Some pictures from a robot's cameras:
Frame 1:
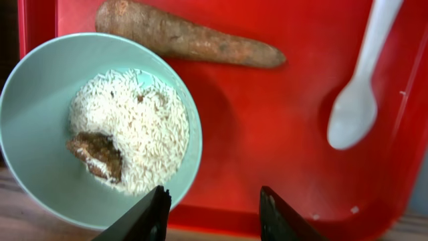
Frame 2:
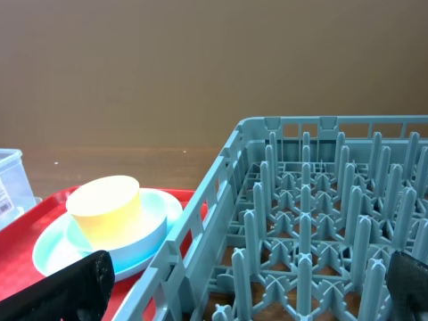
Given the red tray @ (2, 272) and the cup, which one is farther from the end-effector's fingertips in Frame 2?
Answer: red tray
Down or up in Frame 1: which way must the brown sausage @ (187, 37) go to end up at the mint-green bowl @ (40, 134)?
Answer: down
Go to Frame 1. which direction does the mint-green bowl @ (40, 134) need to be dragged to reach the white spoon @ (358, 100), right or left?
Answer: right
